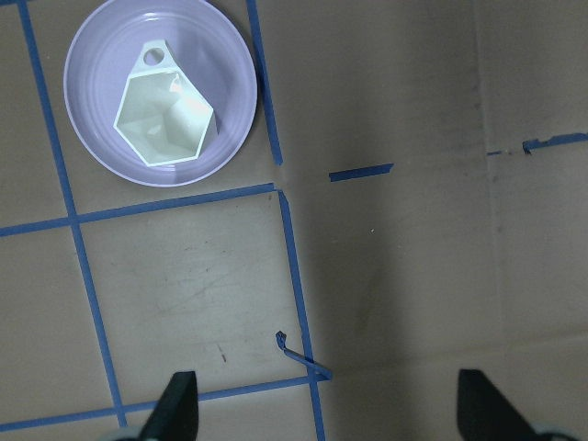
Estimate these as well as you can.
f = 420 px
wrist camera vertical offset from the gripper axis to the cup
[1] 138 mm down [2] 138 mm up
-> [2]
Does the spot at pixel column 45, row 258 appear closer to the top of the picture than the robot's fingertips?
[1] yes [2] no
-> [1]
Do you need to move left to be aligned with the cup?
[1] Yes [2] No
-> [1]
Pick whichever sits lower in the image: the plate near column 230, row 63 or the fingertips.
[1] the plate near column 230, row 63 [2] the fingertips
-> [2]
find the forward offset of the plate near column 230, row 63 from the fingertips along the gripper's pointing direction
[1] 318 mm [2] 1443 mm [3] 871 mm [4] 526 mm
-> [1]
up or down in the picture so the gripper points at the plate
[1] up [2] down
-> [1]
